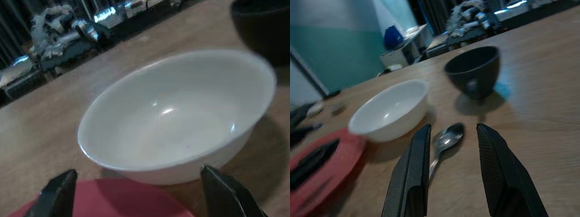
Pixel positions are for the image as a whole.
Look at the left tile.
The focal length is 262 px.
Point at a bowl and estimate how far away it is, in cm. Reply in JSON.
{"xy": [176, 125], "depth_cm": 22.5}
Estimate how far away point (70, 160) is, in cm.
27.1
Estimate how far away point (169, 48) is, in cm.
39.0
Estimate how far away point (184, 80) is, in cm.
23.4
